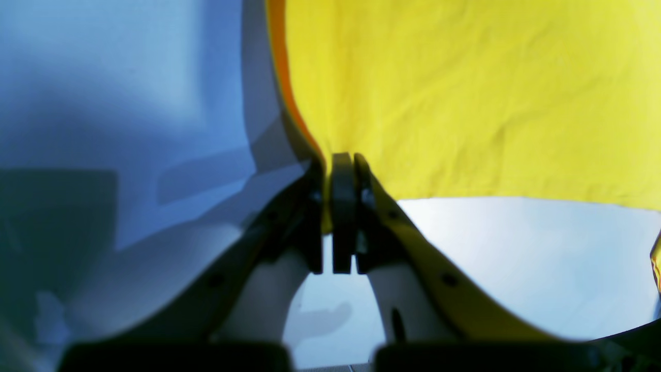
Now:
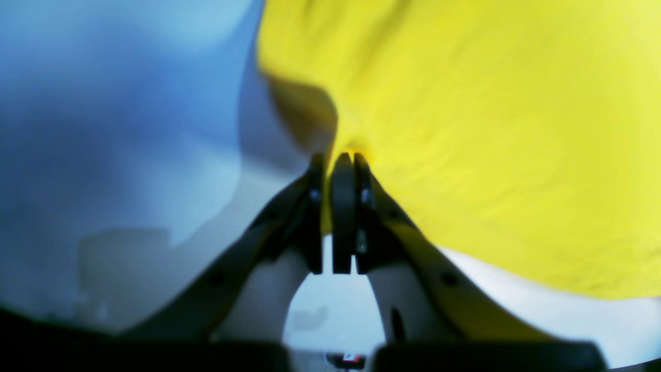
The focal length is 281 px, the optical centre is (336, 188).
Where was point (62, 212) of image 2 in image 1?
out of view
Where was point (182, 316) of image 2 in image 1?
on the gripper
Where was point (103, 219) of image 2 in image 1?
out of view
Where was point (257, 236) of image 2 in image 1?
on the gripper
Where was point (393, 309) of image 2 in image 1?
on the gripper
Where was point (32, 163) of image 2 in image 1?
out of view
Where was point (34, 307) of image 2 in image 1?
out of view
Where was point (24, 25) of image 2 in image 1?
out of view
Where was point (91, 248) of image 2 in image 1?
out of view
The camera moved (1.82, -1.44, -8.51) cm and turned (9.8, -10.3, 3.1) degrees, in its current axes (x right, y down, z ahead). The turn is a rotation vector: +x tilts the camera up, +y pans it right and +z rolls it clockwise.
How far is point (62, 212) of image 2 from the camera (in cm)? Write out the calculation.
In image 1: out of view, so can't triangulate
Depth ≈ 17.1 cm
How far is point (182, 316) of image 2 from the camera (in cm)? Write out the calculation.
In image 1: it moves with the camera, so can't triangulate
Depth ≈ 5.4 cm
